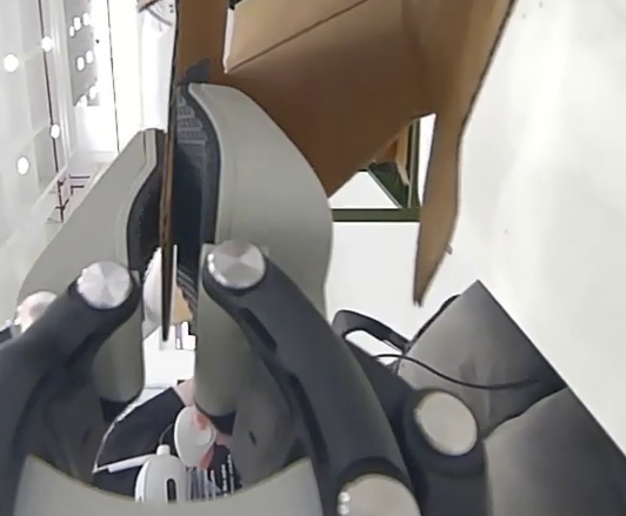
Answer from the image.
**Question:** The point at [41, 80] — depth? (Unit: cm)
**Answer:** 567.8 cm.

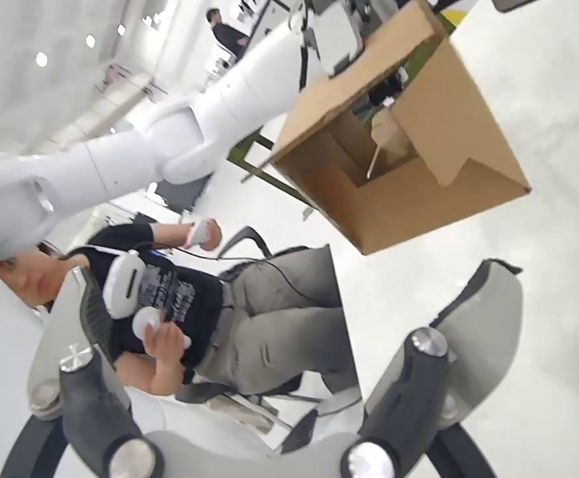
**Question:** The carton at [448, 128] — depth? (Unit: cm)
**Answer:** 11.3 cm.

